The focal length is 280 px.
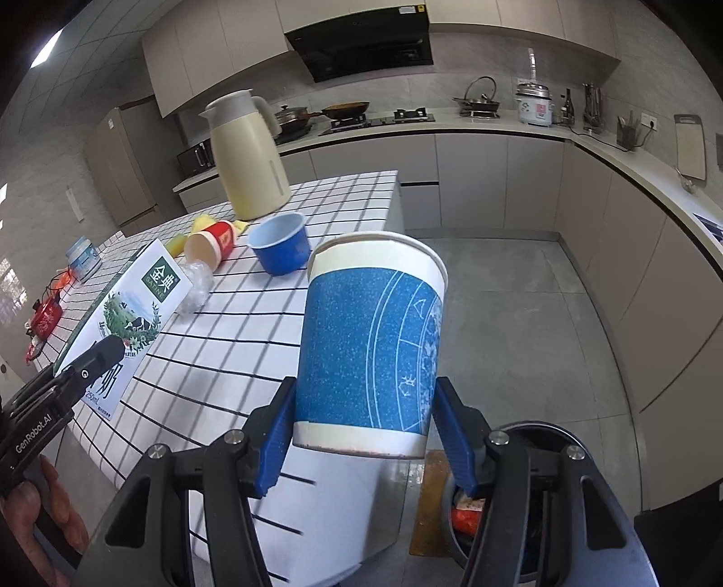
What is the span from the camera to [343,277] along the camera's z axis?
95 mm

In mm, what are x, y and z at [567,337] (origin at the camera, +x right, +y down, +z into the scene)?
(977, 129, 1061)

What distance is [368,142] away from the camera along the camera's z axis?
136.5 centimetres

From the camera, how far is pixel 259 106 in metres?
0.397

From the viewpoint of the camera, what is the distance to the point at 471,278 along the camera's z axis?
1454 mm

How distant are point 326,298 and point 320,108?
219.9 cm

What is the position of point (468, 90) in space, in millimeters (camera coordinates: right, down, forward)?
(693, -1466, 1303)

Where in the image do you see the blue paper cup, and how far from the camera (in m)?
[371,343], 0.085 m

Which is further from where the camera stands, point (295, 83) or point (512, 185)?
point (295, 83)

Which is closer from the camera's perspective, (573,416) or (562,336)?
(573,416)

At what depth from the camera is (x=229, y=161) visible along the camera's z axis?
39.9cm

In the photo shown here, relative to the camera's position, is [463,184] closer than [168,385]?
No

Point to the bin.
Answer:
(538,506)

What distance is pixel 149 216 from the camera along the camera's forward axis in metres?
1.727

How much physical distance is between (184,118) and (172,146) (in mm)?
327

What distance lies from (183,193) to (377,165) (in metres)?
1.616

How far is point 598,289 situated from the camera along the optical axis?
3.473 ft

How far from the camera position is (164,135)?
1.580 meters

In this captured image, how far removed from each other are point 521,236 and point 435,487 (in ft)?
5.547
